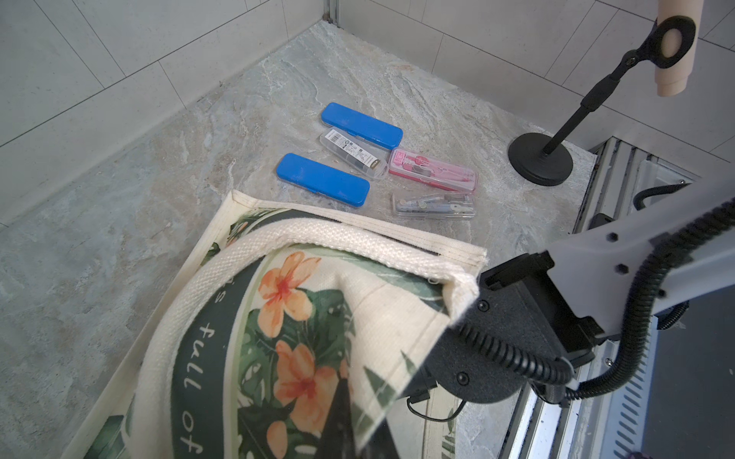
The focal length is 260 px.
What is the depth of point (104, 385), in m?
0.298
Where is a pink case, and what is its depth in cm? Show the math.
Position in the image: (414, 166)
Edges: (390, 159), (476, 184)
Apparent size = sqrt((476 - 390)^2 + (184 - 159)^2) = 90 px
Real size ≈ 15.6 cm
Depth = focal length * real size / apparent size = 260 * 15.6 / 90 = 45.1 cm
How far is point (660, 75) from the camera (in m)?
0.333
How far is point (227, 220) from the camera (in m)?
0.399
